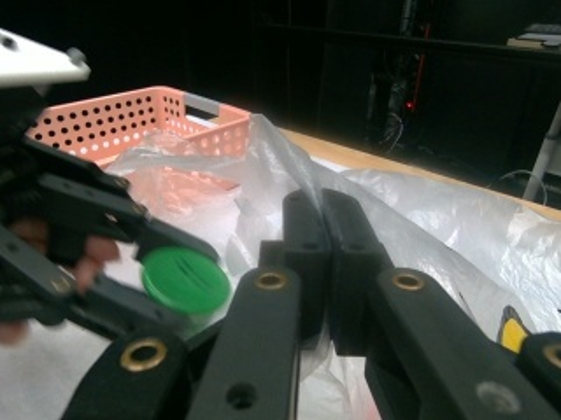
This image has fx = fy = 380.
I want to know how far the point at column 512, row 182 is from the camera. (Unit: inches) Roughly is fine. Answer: 63 in.
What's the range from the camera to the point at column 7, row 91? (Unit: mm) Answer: 137 mm.
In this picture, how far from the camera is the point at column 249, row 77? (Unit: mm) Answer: 1536 mm.
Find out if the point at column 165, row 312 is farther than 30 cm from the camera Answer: No.
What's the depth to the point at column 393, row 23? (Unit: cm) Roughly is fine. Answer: 182 cm.
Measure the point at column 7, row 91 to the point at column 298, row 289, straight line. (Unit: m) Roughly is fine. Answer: 0.13 m.
